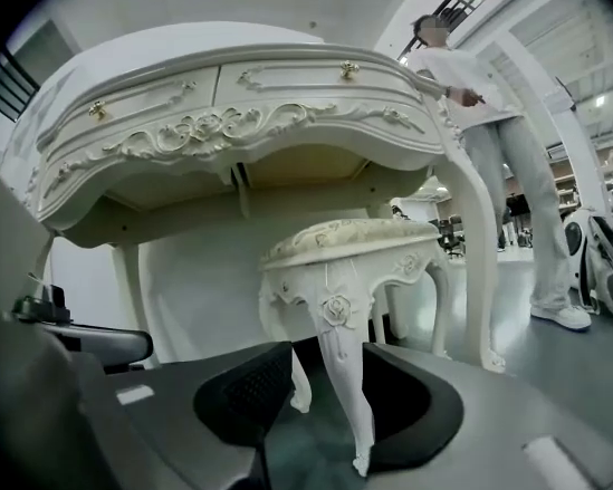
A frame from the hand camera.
Between the point at column 294, row 212 and the point at column 363, row 126, what's the distance?
A. 242 mm
B. 160 mm
C. 106 mm
D. 365 mm
D
Would you say the point at column 294, row 212 is behind the point at column 371, row 132, depth-wise, from the camera's view?
A. No
B. Yes
B
Is it the case that the point at column 453, row 173 is closer to the camera than the point at column 304, row 186?
A. Yes
B. No
A
How far is the point at column 372, row 353 away from the point at column 371, row 132?
A. 58 mm
B. 95 mm
C. 154 mm
D. 251 mm
D
How far off is the point at column 304, row 186 from the point at column 453, row 173?
A. 589 mm
B. 854 mm
C. 406 mm
D. 1239 mm
C
By what amount is the point at column 266, row 176 deeper than the point at column 372, row 353?
A. 534 mm
B. 149 mm
C. 349 mm
D. 228 mm
C
what depth is the point at column 363, row 126 at
A. 100 mm
B. 51 mm
C. 388 mm
D. 197 mm
D
